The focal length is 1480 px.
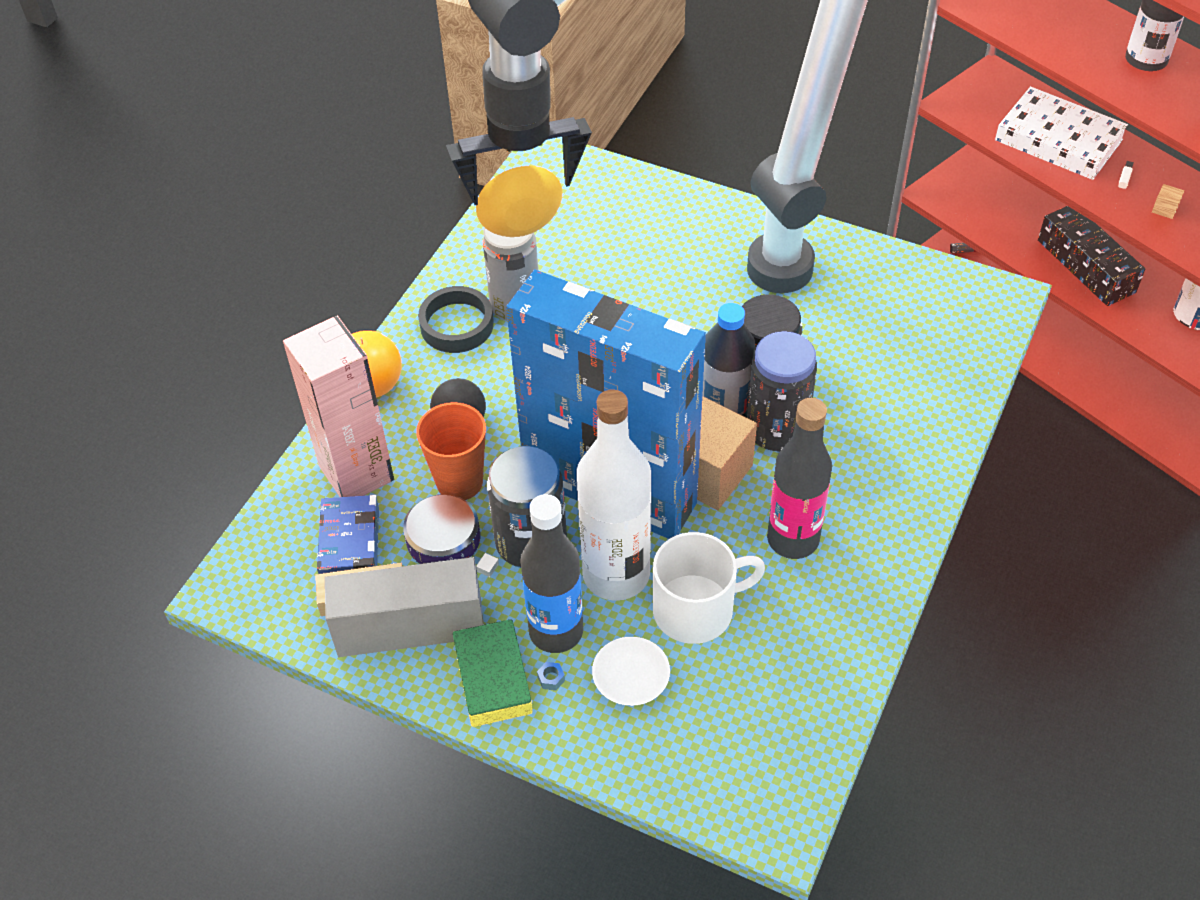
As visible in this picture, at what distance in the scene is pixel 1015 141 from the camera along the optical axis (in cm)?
262.6

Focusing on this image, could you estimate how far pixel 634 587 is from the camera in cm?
163.0

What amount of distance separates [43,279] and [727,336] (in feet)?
6.462

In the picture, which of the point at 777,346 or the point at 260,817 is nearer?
the point at 777,346

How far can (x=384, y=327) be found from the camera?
6.226ft

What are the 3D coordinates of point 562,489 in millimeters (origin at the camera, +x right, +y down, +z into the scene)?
(-41, 43, 1599)

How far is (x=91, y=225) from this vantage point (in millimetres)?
3220

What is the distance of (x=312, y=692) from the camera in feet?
8.240

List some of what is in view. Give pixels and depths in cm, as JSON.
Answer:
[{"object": "cup", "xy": [452, 438], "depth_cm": 172.5}, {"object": "block", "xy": [487, 565], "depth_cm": 166.0}]

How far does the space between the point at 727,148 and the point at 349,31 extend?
1006 mm

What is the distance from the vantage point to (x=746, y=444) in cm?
168.8

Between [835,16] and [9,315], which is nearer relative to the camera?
[835,16]

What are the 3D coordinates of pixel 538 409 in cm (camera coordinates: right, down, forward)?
(-6.7, -4.4, 162.2)

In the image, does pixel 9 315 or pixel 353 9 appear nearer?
pixel 9 315

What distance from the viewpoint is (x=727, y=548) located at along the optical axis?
1578 millimetres

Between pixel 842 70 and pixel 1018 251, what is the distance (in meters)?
1.217

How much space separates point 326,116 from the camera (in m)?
3.425

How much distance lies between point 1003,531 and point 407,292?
1.284m
